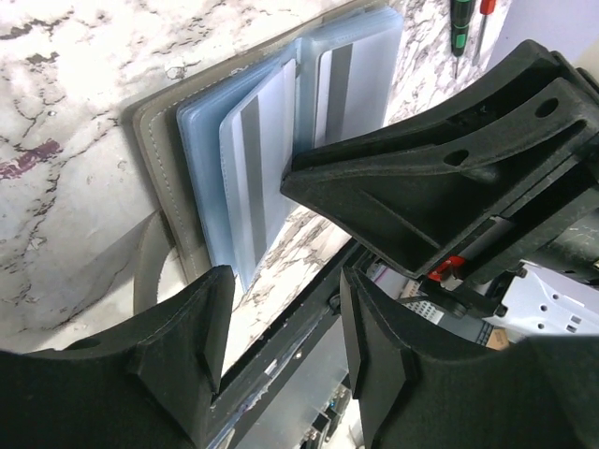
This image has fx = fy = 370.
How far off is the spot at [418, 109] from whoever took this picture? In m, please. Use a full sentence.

Looking through the camera, the spot at [418, 109] is about 0.354 metres away.

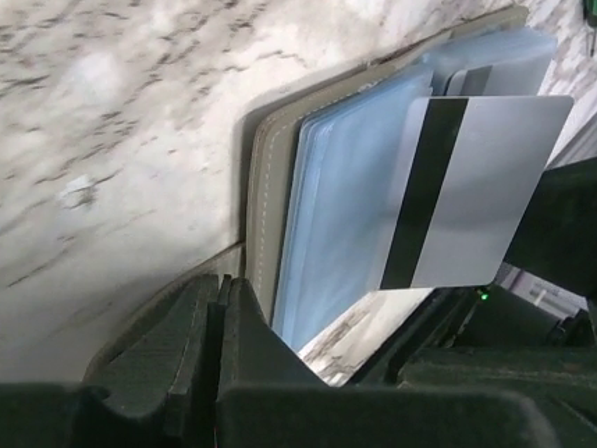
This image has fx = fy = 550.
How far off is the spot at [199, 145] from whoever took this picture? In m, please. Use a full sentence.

Looking through the camera, the spot at [199, 145] is about 0.124 metres away.

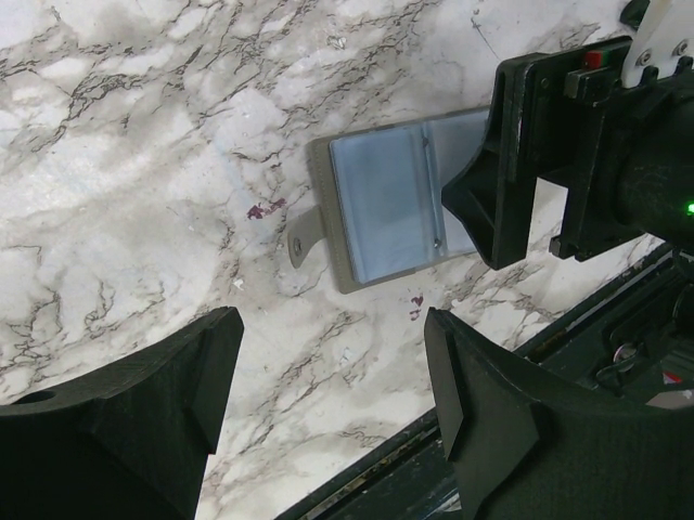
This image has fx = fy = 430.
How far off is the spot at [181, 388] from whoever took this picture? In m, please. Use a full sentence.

Looking through the camera, the spot at [181, 388] is about 0.100 metres away.

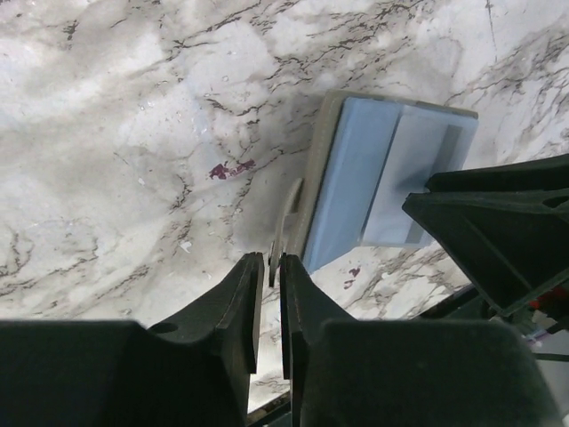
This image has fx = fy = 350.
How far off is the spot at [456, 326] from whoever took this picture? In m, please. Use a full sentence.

Looking through the camera, the spot at [456, 326] is about 0.033 metres away.

